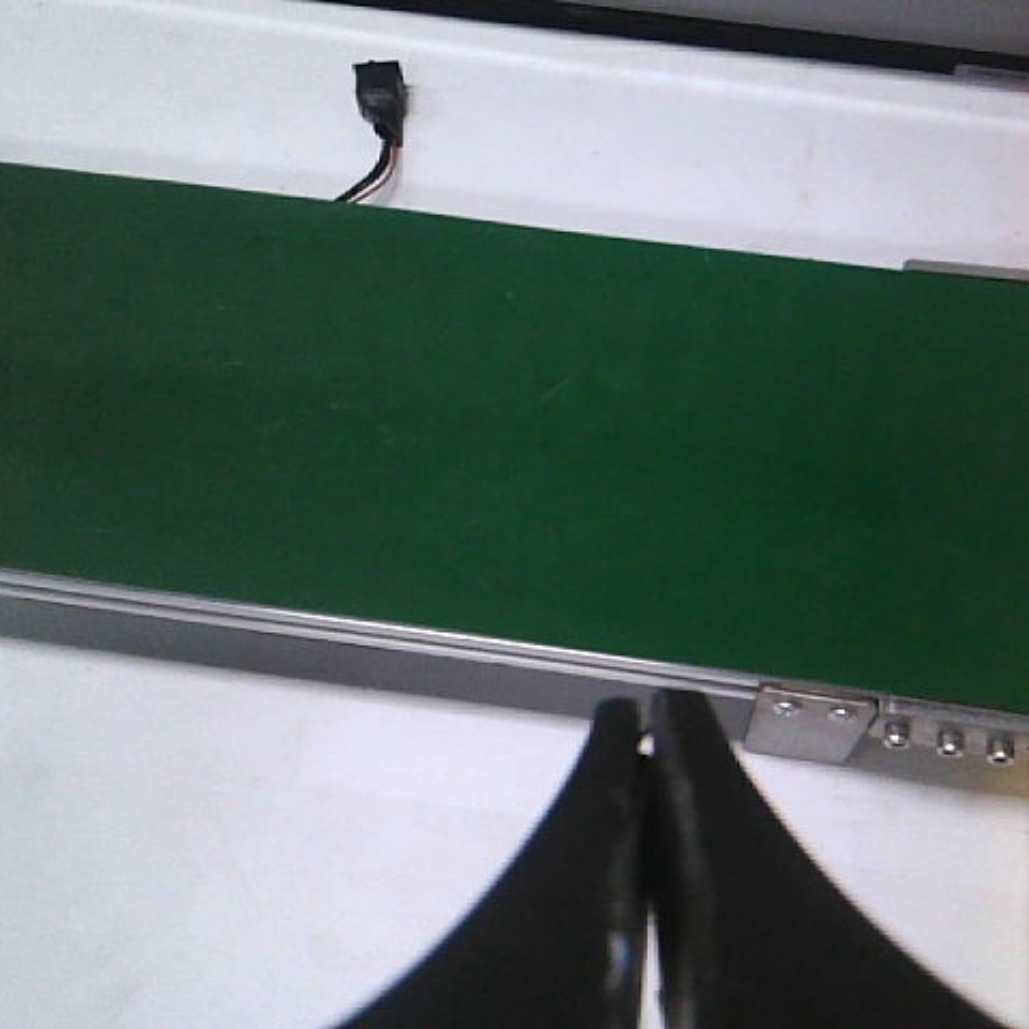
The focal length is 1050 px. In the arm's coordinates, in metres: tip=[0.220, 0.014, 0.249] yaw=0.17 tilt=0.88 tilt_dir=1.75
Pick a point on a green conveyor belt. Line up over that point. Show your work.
Green conveyor belt: at (774, 466)
Spot straight below the gripper: (685, 955)
Offset right in the picture ≈ 0.033 m
Offset up in the picture ≈ 0.136 m
Picture right, in the arm's axes = (cos(yaw), sin(yaw)) = (cos(0.17), sin(0.17)) = (0.986, 0.169)
Picture up, in the arm's axes = (-sin(yaw), cos(yaw)) = (-0.169, 0.986)
Move = offset right · picture right + offset up · picture up = 0.033 · (0.986, 0.169) + 0.136 · (-0.169, 0.986) = (0.010, 0.140) m
Goal = tip + move = (0.220, 0.014) + (0.010, 0.140) = (0.230, 0.154) m
Distance to move = √(0.010² + 0.140²) = 0.140 m
Lined up to begin with (within 0.02 m)? 0.140 ≥ 0.02, so no
